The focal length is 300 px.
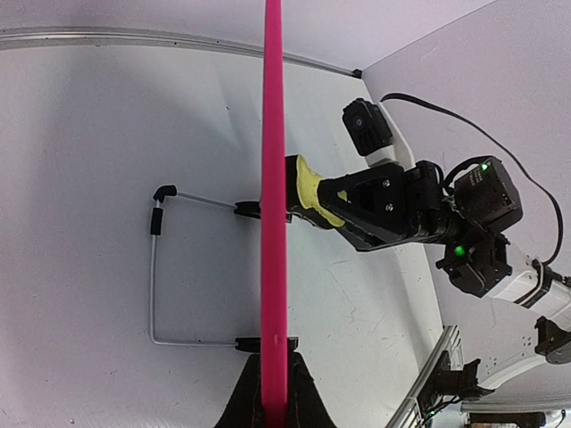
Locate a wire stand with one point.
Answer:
[153, 268]

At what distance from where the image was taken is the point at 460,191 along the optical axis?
0.267 metres

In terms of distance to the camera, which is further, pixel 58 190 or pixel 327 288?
pixel 327 288

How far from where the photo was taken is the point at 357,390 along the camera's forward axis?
1.368 feet

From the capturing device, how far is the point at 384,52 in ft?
2.153

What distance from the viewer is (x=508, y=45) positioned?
0.476 m

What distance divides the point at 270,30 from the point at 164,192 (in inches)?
9.24

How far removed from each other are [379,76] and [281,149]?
2.510ft

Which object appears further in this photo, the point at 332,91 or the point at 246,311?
the point at 332,91

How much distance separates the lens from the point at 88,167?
0.252 m

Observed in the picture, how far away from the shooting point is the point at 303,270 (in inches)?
15.97

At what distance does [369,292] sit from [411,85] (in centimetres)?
51.6

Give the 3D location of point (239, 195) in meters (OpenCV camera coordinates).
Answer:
(-0.046, -0.015, 0.366)

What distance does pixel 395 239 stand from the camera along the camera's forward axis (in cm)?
23.6

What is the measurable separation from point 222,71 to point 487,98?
0.578 m

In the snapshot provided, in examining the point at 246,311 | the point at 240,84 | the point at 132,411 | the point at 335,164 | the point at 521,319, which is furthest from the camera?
the point at 521,319

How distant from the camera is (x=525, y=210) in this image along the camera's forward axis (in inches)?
21.13

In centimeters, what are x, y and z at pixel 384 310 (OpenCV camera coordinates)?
(19.6, 18.8, 51.6)
